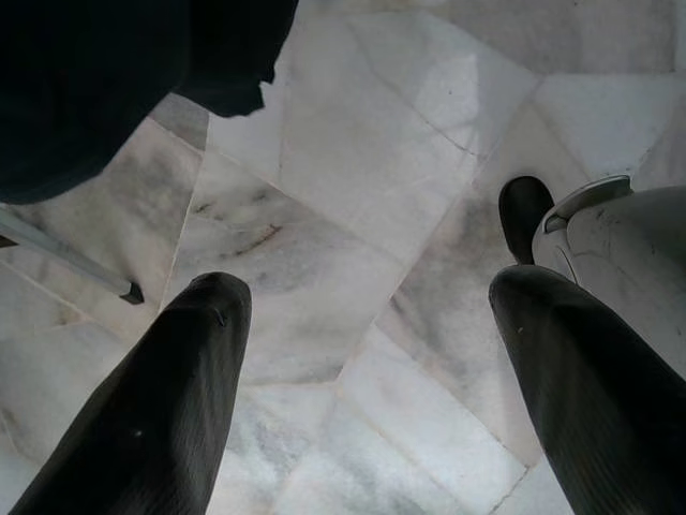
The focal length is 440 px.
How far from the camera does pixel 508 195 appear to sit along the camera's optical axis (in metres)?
0.585

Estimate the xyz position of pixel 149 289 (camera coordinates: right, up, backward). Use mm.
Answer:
(-323, -53, -706)

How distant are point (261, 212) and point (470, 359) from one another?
0.376 metres

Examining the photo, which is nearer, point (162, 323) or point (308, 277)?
point (162, 323)

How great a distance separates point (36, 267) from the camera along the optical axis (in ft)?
2.412

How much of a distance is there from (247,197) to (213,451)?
0.607 meters

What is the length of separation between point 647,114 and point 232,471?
31.77 inches

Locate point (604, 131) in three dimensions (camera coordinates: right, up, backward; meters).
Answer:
(0.328, 0.161, -0.567)

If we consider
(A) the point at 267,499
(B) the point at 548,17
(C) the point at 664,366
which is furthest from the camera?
(A) the point at 267,499

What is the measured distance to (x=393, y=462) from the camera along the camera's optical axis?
0.683m

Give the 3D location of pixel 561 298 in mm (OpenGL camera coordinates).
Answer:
(37, -8, -77)

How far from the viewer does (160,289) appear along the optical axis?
703 millimetres

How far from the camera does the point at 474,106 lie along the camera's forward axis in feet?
1.920

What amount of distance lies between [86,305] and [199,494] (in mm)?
783

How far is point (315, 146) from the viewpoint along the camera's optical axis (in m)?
0.628

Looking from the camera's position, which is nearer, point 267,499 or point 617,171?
point 617,171

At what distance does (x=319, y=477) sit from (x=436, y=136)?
557 mm

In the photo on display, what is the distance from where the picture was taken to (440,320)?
0.639 metres

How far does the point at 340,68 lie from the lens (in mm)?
604

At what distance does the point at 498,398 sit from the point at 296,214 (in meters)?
0.402

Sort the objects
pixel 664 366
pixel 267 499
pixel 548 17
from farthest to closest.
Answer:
pixel 267 499
pixel 548 17
pixel 664 366

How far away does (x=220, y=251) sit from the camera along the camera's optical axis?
67.7 cm

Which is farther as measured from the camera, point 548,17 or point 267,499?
point 267,499
